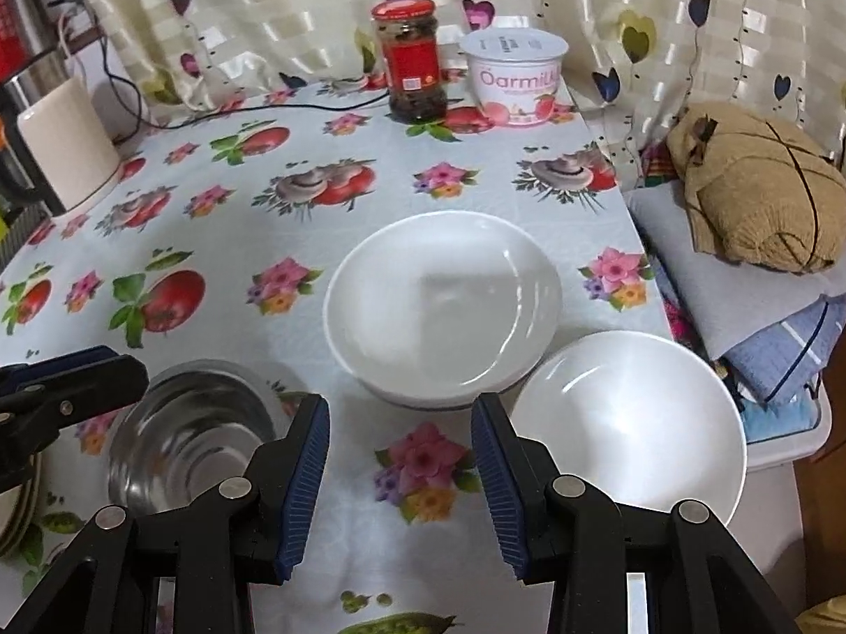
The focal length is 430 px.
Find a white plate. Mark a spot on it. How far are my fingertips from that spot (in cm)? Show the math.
Where the fingertips would meet: pixel (399, 412), depth ≈ 12.9 cm
White plate: pixel (441, 308), depth ≈ 22.9 cm
Ahead = object depth - fingertip depth = 22.9 - 12.9 = 10.0 cm
Right of the fingertips ≈ 2.3 cm
Down from the fingertips ≈ -2.9 cm
Total distance = √(ahead² + right² + down²) = √(10.0² + 2.3² + (-2.9)²) = 10.7 cm
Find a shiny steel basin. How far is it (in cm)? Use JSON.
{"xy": [201, 418], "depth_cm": 23.8}
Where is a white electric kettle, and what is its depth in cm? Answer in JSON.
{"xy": [61, 148], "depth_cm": 41.9}
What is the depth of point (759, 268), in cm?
40.4
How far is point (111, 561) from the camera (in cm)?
5.1
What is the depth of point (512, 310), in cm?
20.4
